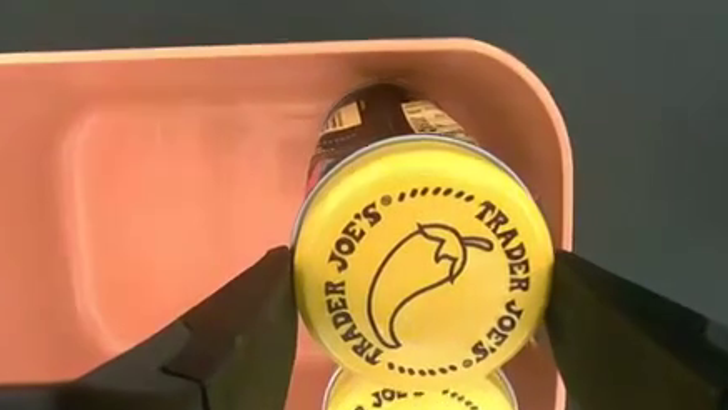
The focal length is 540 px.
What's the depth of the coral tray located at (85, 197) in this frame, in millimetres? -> That's 236 mm.
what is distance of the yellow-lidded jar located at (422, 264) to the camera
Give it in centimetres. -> 9.6 cm.
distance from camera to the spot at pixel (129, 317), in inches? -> I'd estimate 9.6 in.
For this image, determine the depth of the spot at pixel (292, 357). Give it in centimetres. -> Around 9.8 cm.
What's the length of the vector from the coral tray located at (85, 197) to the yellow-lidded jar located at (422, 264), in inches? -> 7.6 in
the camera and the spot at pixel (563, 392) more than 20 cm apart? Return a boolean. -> false
